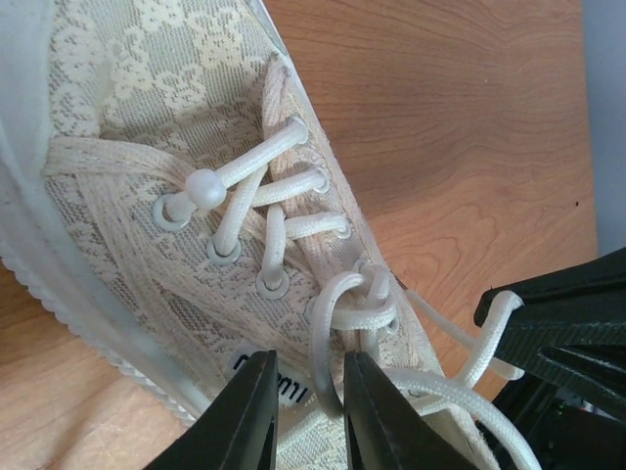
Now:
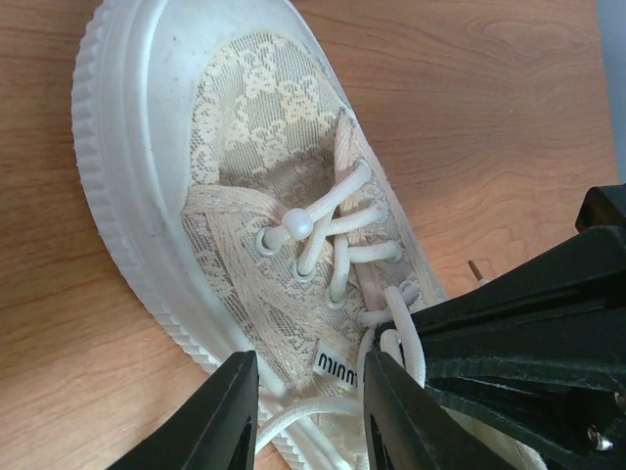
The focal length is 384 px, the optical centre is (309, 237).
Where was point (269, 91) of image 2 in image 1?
[176, 24]
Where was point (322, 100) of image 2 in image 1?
[247, 40]
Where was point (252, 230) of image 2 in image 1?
[147, 198]
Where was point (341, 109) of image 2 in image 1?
[273, 54]
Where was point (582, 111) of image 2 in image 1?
[559, 85]
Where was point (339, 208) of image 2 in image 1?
[270, 171]
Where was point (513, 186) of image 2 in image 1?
[484, 161]
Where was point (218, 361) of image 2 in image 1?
[121, 356]
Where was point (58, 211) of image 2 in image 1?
out of view
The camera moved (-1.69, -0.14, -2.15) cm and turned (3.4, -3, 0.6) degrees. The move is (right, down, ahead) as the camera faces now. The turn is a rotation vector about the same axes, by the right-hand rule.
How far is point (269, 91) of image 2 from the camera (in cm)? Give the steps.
Match in image 1: (176, 24)
Lens distortion: small
With the camera's turn undone = (176, 24) rotated by (-3.4, 3, -0.6) degrees = (200, 57)
Parallax in x = 200 - 269 = -69 px
Pixels from centre = 200 - 309 = -109 px
Depth = (focal length · move right - pixels from centre · move ahead) / parallax = (384 · (-1.69) - (-109) · (-2.15)) / (-69) = (-648.96 - 234.35) / (-69) = -883.31 / (-69) = 12.8 cm
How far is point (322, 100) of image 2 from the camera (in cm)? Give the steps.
Match in image 1: (247, 40)
Lens distortion: small
With the camera's turn undone = (247, 40) rotated by (-3.4, 3, -0.6) degrees = (267, 70)
Parallax in x = 267 - 322 = -55 px
Pixels from centre = 267 - 309 = -42 px
Depth = (focal length · move right - pixels from centre · move ahead) / parallax = (384 · (-1.69) - (-42) · (-2.15)) / (-55) = (-648.96 - 90.3) / (-55) = -739.26 / (-55) = 13.4 cm
